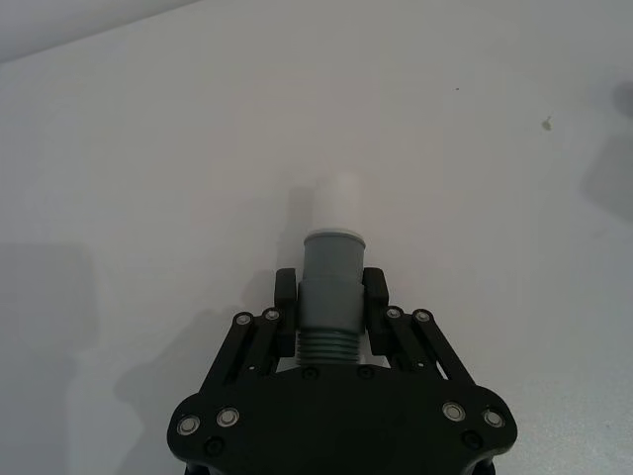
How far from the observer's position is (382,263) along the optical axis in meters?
0.156

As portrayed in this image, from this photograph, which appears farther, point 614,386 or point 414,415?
point 614,386

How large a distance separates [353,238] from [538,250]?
0.080 m

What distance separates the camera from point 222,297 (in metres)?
0.165

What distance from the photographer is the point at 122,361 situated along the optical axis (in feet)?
0.509

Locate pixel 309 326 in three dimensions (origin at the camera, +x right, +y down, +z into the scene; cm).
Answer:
(-0.3, 3.3, 14.8)

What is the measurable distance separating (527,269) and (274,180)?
11.7 centimetres

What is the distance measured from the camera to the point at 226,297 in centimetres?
16.5

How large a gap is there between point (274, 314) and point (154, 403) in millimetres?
59

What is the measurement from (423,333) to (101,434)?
12.7 cm

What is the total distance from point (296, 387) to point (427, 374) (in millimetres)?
44

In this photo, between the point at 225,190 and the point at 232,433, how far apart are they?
11.1cm

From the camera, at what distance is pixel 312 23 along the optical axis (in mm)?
209

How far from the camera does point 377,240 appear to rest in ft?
0.522

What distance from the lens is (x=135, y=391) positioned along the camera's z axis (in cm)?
15.1

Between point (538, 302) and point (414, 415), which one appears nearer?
point (414, 415)

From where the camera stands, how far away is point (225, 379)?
124mm

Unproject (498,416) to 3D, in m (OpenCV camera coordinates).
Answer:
(0.049, 0.048, 0.104)

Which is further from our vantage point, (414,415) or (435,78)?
(435,78)

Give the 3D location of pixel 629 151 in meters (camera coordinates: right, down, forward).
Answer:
(0.159, -0.044, 0.195)

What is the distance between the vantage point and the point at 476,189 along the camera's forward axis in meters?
0.173
